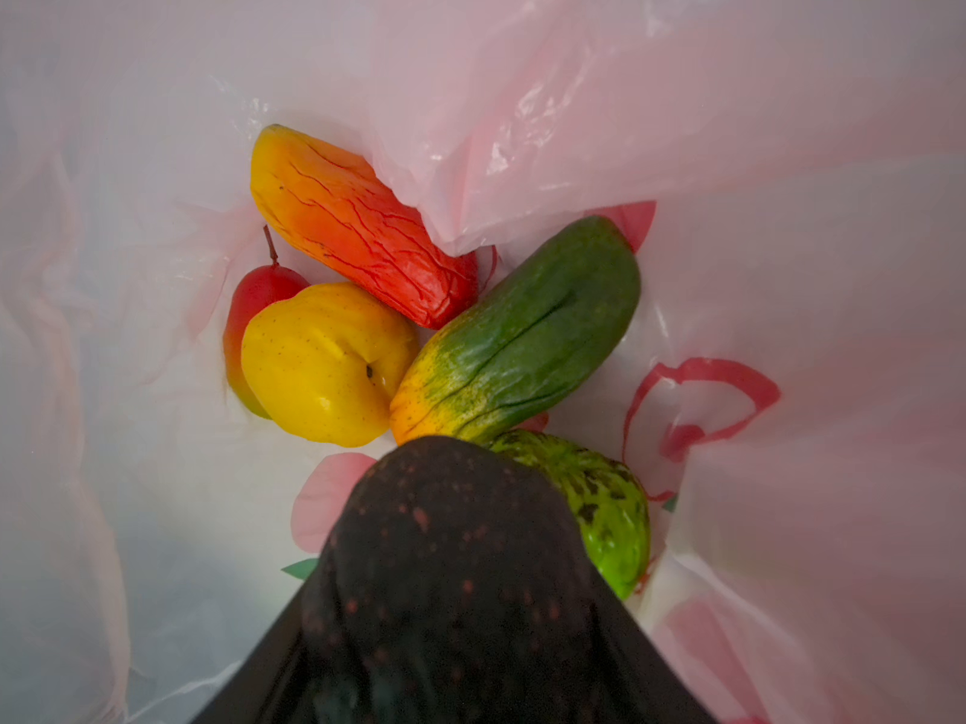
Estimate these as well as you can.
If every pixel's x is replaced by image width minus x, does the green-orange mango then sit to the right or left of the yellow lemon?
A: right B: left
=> B
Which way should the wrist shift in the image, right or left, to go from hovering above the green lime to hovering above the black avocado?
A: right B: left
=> B
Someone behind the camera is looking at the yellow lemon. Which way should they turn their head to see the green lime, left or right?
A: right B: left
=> A
